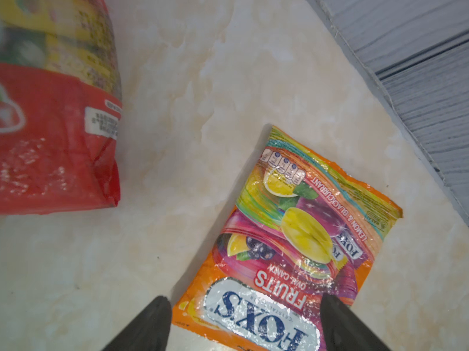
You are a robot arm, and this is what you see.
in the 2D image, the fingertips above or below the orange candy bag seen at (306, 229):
Below.
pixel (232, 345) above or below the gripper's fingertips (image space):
Below.
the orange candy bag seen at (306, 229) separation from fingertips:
87 millimeters.
